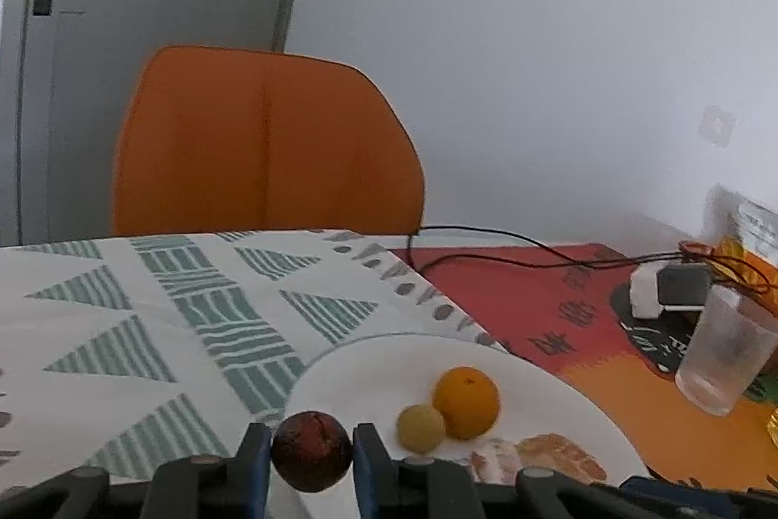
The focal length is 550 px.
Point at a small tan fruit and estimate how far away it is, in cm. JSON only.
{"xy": [420, 428], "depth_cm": 28.5}
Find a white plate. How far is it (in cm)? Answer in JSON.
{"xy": [356, 361], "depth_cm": 30.9}
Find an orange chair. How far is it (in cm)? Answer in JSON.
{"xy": [264, 146], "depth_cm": 76.5}
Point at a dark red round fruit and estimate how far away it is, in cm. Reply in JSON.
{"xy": [310, 449], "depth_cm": 13.4}
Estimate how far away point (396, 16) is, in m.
1.168
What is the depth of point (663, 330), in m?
0.538
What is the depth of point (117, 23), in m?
1.336
